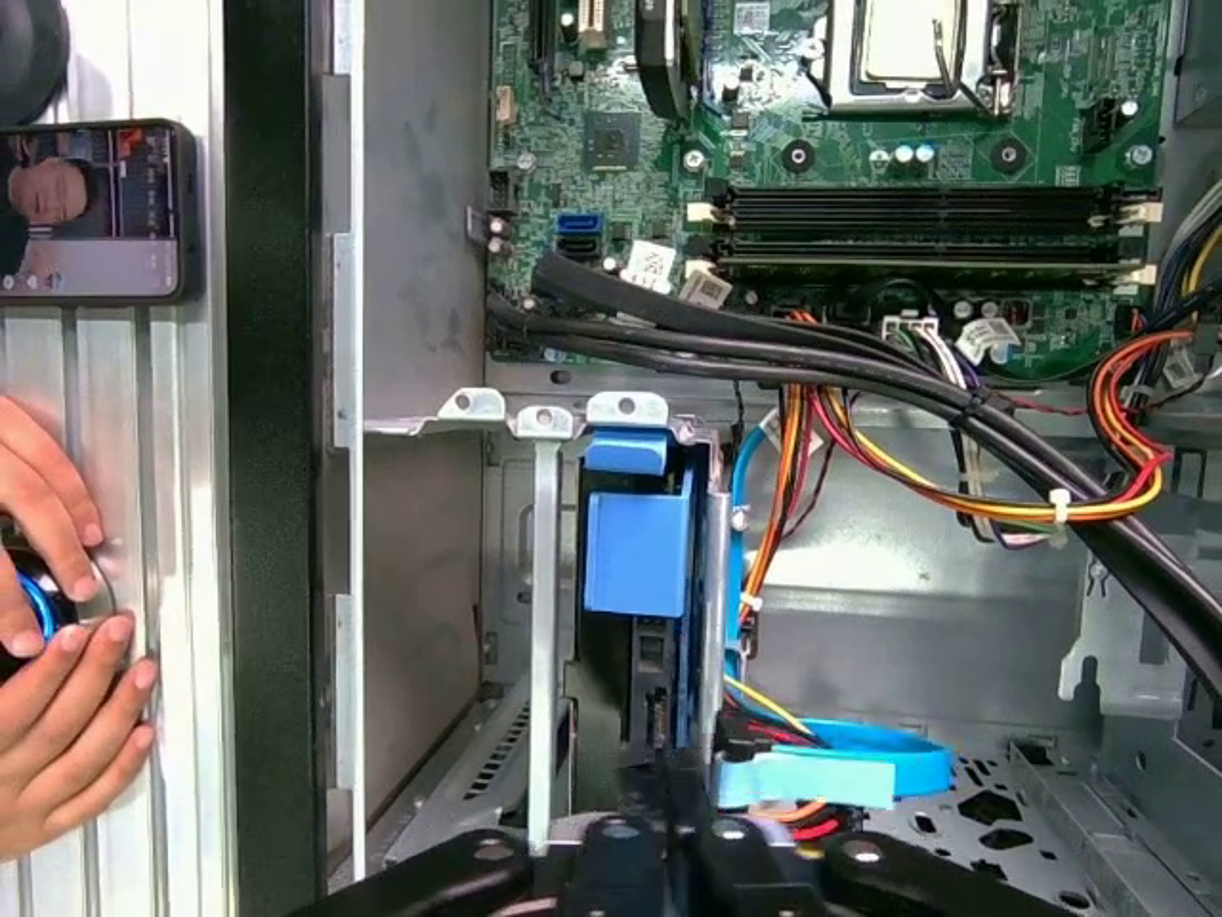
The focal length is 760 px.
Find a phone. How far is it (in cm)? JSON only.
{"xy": [100, 214], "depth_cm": 33.3}
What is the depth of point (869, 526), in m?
0.306
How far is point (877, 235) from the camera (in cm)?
27.6
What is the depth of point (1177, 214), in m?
0.272
